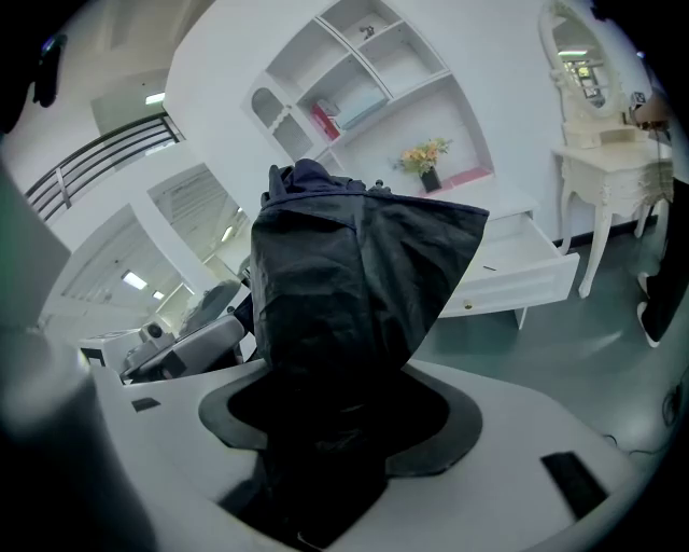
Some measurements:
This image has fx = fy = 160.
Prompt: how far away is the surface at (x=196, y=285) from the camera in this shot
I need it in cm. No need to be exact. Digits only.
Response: 118

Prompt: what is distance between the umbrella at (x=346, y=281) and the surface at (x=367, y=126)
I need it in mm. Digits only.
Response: 1106

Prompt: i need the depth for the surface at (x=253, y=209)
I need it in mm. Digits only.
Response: 1619

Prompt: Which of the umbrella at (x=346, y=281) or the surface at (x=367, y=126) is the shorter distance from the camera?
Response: umbrella at (x=346, y=281)

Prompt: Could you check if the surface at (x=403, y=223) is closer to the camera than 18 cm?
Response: Yes

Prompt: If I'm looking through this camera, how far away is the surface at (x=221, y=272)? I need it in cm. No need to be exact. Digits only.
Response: 436

